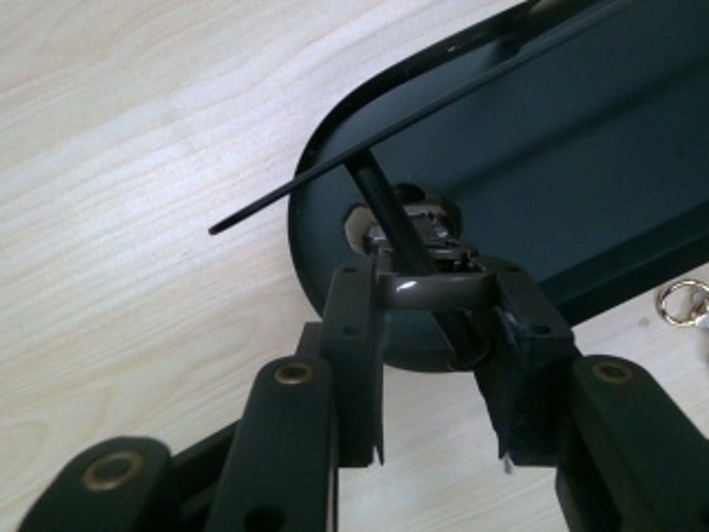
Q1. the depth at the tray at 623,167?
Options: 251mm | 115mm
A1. 251mm

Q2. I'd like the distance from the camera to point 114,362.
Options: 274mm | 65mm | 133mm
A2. 274mm

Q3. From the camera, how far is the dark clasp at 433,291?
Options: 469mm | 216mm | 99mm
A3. 99mm

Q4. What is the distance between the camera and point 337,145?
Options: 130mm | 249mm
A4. 249mm

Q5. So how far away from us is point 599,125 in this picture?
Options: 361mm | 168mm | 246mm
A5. 246mm

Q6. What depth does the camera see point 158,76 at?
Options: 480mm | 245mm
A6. 245mm

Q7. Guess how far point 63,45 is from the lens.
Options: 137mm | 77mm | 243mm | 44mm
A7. 243mm

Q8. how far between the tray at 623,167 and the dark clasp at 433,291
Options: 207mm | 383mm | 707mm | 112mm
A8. 207mm

